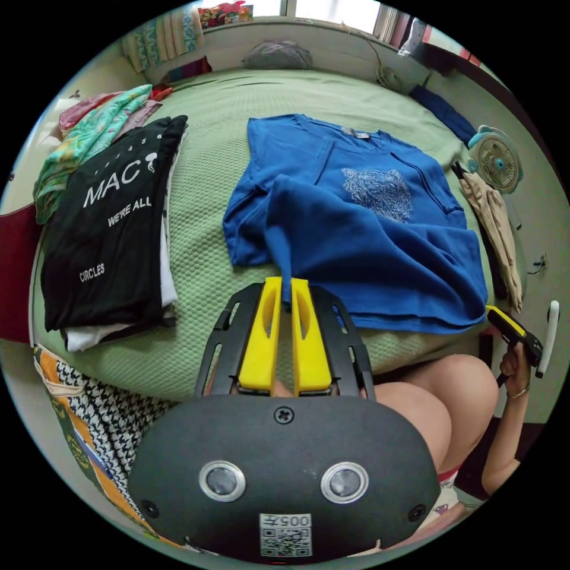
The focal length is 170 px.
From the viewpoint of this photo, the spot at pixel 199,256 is 20.0 centimetres away.
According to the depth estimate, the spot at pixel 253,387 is 6.2 centimetres from the camera.
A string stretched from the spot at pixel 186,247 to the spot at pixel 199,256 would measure 2.5 centimetres.
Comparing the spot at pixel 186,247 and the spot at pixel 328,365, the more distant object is the spot at pixel 186,247.
